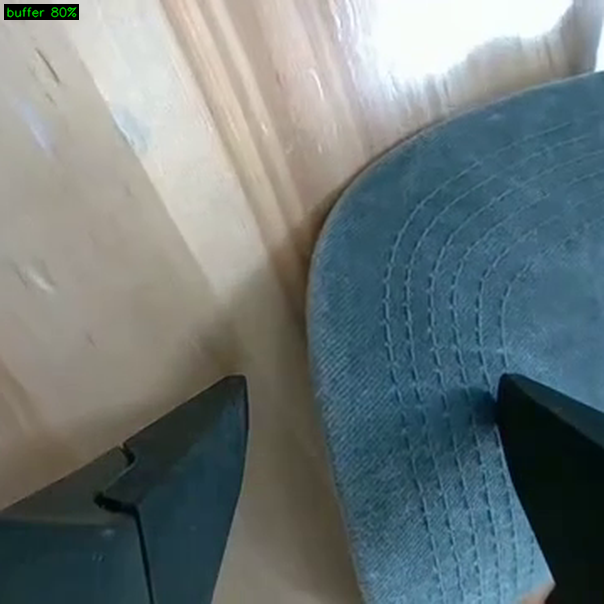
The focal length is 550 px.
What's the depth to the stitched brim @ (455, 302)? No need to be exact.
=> 5 inches
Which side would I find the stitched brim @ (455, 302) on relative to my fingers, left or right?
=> right
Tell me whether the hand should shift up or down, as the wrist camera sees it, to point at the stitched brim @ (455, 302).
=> up
